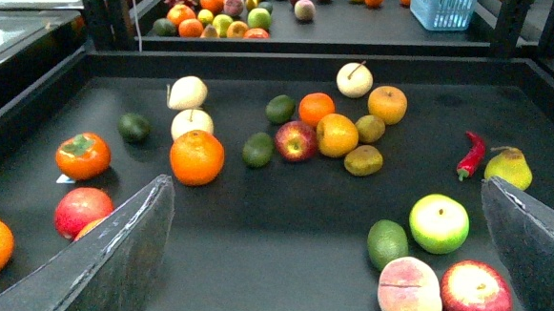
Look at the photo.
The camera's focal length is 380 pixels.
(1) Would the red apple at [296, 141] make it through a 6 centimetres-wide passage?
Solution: No
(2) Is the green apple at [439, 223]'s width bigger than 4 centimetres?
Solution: Yes
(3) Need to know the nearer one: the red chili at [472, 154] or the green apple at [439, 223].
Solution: I'd say the green apple.
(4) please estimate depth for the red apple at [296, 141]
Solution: The camera is 71.4 centimetres from the red apple at [296, 141].
